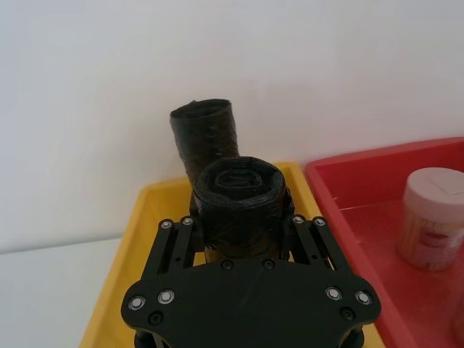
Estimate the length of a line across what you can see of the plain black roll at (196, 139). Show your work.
True size ≈ 5.2 cm
Edges: (176, 146), (235, 129)
Apparent size = √((235 - 176)² + (146 - 129)²) = 61 px
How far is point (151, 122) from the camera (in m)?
0.319
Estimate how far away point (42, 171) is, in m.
0.352
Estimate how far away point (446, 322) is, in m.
0.225
